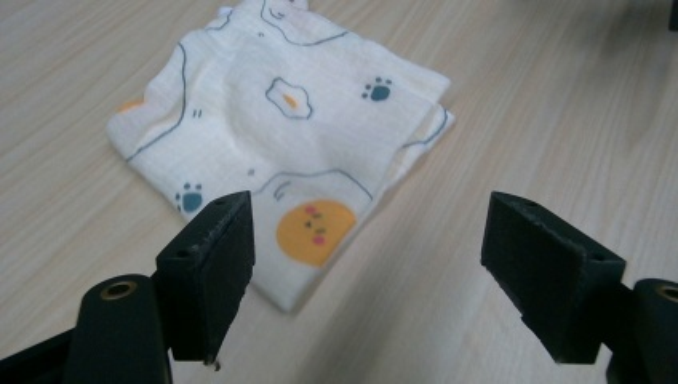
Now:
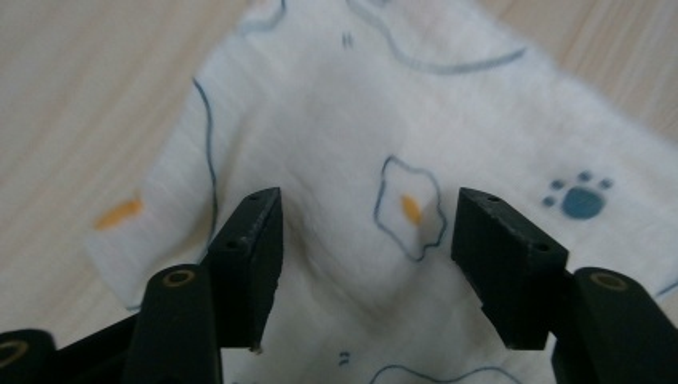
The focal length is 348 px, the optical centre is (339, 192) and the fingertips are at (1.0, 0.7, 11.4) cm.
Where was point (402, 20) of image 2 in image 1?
[290, 24]
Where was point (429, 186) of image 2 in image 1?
[302, 93]
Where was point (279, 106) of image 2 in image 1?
[221, 57]
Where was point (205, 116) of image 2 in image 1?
[182, 59]
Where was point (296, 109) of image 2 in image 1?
[231, 58]
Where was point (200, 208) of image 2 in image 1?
[177, 98]
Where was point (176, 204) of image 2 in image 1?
[163, 97]
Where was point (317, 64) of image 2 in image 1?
[244, 41]
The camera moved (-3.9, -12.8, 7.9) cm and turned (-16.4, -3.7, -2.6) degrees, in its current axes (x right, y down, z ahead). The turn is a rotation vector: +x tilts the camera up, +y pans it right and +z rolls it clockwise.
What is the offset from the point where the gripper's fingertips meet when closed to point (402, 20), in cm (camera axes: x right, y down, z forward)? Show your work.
In image 1: (290, 24)
Lens distortion: small
With the camera's turn undone = (290, 24) rotated by (16.4, 3.7, 2.6) degrees = (317, -123)
Disparity in y = -123 − 20 = -143 px
Pixels from centre = -123 − 192 = -315 px
Depth = (focal length × move down − pixels from centre × move ahead) ÷ disparity = (348 × (-12.8) − (-315) × 7.9) ÷ (-143) = (-4454.4 − (-2488.5)) ÷ (-143) = -1965.9 ÷ (-143) = 13.7 cm
Right of the camera = (x − centre x) × depth ÷ focal length = (402 − 339) × 13.7 ÷ 348 = 2.5 cm
Down from the camera = (y − centre y) × depth ÷ focal length = (20 − 192) × 13.7 ÷ 348 = -6.8 cm
Offset = (right, down, depth) − fingertips = (2.5, -6.8, 13.7) − (1.0, 0.7, 11.4) = (1.5, -7.5, 2.3) cm
Between the fingers? no
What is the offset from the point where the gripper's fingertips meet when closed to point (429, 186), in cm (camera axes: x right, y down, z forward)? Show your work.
In image 1: (302, 93)
Lens distortion: small
With the camera's turn undone = (302, 93) rotated by (16.4, 3.7, 2.6) degrees = (329, -28)
Disparity in y = -28 − 186 = -214 px
Pixels from centre = -28 − 192 = -220 px
Depth = (focal length × move down − pixels from centre × move ahead) ÷ disparity = (348 × (-12.8) − (-220) × 7.9) ÷ (-214) = (-4454.4 − (-1738)) ÷ (-214) = -2716.4 ÷ (-214) = 12.7 cm
Right of the camera = (x − centre x) × depth ÷ focal length = (429 − 339) × 12.7 ÷ 348 = 3.3 cm
Down from the camera = (y − centre y) × depth ÷ focal length = (186 − 192) × 12.7 ÷ 348 = -0.2 cm
Offset = (right, down, depth) − fingertips = (3.3, -0.2, 12.7) − (1.0, 0.7, 11.4) = (2.3, -0.9, 1.3) cm
Between the fingers? no
